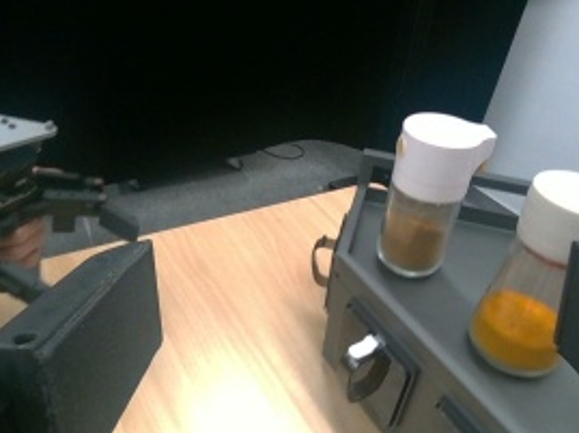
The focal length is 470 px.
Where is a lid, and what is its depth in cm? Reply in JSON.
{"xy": [444, 147], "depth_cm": 32.7}
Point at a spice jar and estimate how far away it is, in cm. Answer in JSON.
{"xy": [577, 210], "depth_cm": 25.7}
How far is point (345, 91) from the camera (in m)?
1.89
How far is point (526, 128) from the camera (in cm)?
176.7
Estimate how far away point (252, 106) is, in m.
1.71
